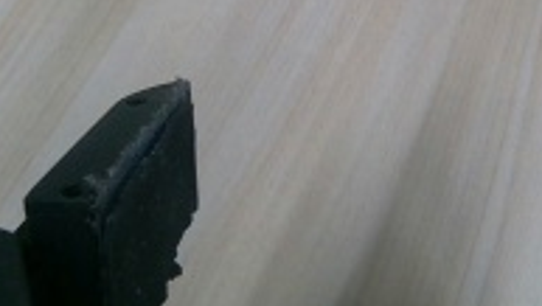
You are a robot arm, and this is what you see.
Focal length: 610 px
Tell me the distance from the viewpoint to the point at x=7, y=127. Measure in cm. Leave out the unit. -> 15.6
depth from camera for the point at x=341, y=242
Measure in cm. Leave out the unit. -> 14.5
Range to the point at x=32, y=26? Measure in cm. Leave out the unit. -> 16.5
